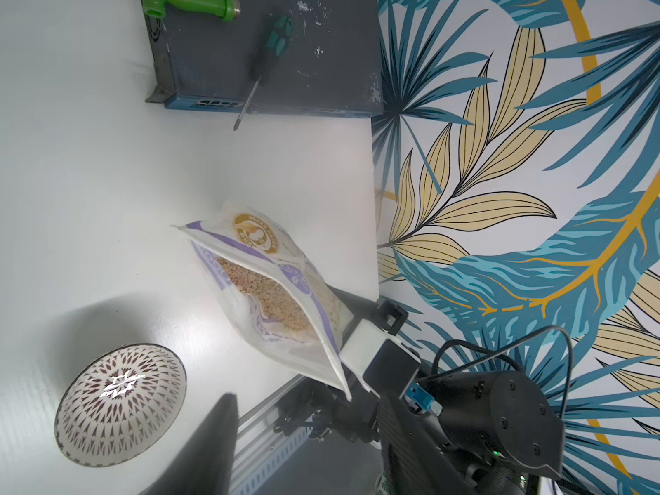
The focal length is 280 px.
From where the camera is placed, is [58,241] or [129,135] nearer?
[58,241]

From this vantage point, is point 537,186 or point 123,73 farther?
point 537,186

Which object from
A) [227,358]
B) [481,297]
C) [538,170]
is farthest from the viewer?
[481,297]

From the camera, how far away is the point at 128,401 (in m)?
0.302

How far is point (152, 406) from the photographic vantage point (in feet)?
1.019

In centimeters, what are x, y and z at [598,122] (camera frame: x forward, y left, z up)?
(46.4, -41.2, 18.1)

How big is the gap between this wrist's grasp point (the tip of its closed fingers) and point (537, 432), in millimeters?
207

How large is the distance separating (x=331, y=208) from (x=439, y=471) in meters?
0.525

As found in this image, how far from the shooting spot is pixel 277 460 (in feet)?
1.655

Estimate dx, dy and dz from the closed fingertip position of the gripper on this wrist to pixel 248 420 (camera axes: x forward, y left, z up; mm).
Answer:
(354, 128, -219)

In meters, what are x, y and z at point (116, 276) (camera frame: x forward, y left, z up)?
(0.297, 0.244, -0.032)

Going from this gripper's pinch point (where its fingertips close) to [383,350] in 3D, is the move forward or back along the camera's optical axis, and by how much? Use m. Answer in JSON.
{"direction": "forward", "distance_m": 0.093}

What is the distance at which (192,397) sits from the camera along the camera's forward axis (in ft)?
1.230

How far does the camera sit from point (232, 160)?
1.299ft

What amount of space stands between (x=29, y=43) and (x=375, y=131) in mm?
626

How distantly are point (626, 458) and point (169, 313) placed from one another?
0.815 m

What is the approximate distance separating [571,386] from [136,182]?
2.615ft

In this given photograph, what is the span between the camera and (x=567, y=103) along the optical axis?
481mm

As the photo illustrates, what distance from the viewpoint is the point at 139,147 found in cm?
30.5

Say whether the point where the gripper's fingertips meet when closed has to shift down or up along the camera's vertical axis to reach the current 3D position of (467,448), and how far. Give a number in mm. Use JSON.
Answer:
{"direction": "down", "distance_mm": 91}

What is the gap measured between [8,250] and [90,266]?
0.062 m

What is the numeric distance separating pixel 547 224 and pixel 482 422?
0.457 meters

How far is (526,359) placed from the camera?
23.89 inches

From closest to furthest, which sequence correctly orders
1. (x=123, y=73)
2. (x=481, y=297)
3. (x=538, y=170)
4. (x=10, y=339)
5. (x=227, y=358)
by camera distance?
(x=10, y=339), (x=123, y=73), (x=227, y=358), (x=538, y=170), (x=481, y=297)

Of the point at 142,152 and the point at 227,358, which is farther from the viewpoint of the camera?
the point at 227,358

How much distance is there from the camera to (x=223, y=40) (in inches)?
12.92

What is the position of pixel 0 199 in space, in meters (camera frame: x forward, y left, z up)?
(0.225, 0.298, 0.041)
